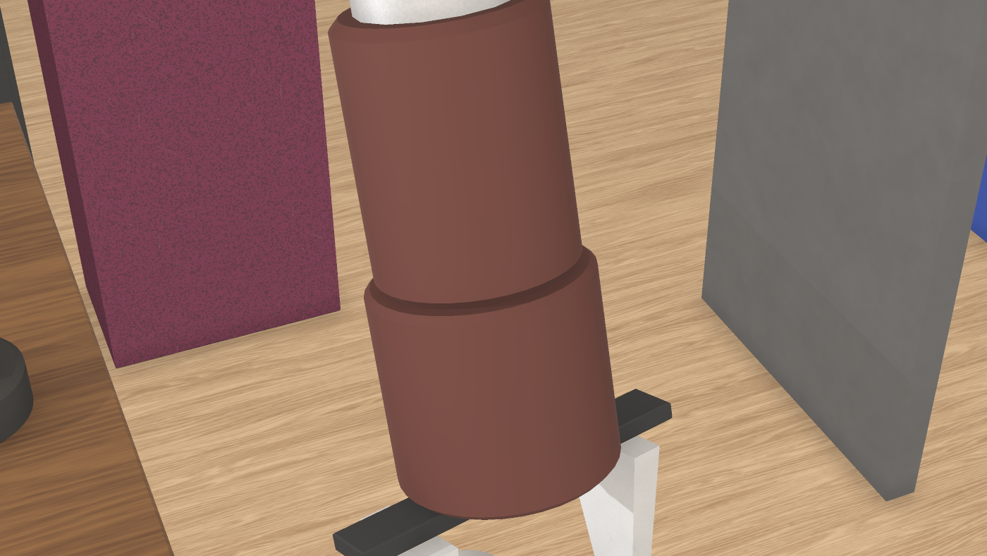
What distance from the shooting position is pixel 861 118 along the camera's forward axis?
180.3cm

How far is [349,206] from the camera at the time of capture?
2531mm

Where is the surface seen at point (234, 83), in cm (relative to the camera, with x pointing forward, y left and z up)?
(201.5, 34.2, 25.7)

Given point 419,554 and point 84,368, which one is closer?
point 419,554

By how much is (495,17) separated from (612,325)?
6.215ft

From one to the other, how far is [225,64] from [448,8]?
1657mm

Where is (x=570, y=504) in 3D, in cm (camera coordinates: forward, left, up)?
(196.6, -10.0, -29.1)

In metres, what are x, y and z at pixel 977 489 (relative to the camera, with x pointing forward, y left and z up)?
(1.982, -0.629, -0.274)

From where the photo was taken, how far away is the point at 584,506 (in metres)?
0.497

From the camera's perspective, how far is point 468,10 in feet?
1.273

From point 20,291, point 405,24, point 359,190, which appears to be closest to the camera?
point 405,24

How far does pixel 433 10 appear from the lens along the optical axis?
0.386 meters

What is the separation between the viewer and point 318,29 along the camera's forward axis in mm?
3050

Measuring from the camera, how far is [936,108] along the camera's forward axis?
5.460ft

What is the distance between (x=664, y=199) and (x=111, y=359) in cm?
93.6

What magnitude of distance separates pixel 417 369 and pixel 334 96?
245.6 cm

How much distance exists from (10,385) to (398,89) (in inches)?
21.52

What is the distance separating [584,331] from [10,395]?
534mm

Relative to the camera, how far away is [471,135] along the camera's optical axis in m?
0.391

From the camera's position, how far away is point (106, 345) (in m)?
2.237

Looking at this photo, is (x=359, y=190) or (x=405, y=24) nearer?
(x=405, y=24)

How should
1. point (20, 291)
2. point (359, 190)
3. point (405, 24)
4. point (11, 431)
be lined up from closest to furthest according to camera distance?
point (405, 24)
point (359, 190)
point (11, 431)
point (20, 291)
